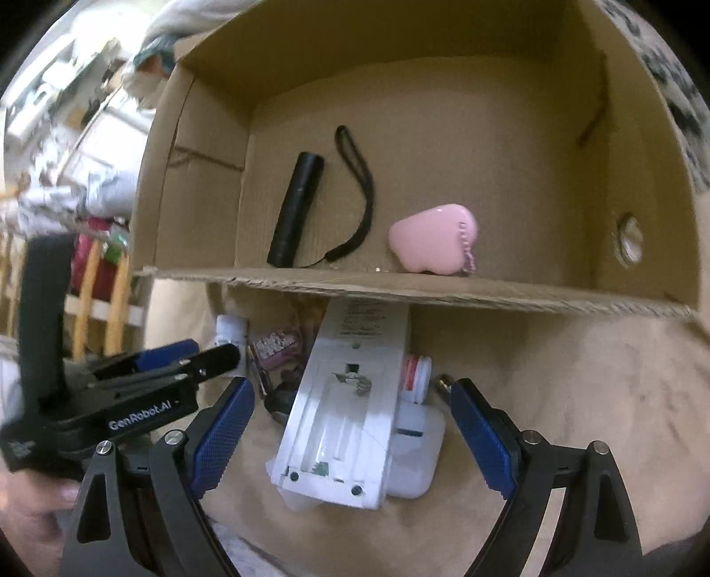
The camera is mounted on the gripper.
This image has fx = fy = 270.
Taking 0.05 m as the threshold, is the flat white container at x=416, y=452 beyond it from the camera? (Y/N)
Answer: Y
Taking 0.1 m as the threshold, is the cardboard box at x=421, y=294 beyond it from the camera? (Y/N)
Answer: N
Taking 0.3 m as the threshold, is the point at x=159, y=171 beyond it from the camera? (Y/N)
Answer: N
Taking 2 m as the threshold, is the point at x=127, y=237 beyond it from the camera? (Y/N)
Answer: N
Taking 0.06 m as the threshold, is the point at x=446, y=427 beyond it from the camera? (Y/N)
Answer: Y
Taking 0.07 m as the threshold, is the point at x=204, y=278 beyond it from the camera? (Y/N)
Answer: Y
